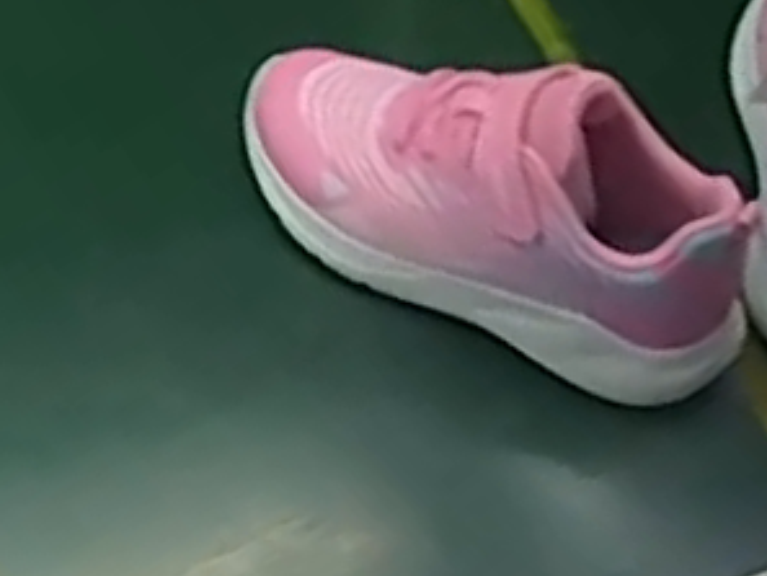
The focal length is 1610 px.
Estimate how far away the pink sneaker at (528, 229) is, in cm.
66.2
